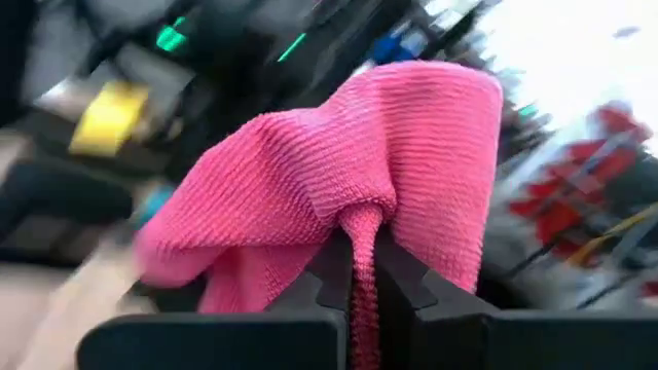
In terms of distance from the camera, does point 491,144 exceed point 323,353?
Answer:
yes
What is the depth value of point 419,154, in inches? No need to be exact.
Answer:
Maybe 4 inches.
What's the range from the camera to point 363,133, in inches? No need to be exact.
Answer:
Roughly 4 inches.
